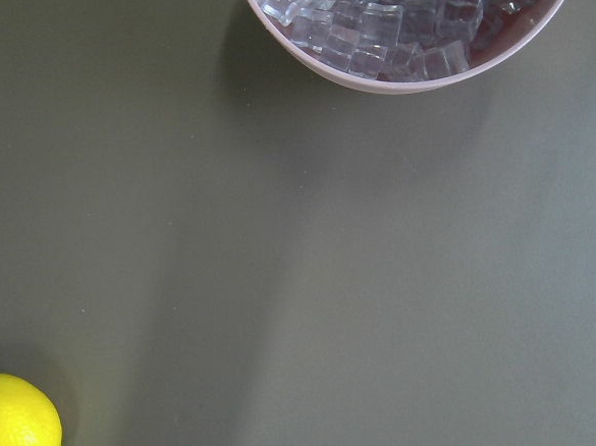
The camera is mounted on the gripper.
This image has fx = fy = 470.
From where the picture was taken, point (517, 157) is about 348 mm away.
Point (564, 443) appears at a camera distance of 341 mm.
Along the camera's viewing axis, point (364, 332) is 351 mm out.
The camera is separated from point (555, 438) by 342 mm.
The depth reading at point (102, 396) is 360 mm.
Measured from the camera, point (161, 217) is 361 mm away.
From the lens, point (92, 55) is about 366 mm away.
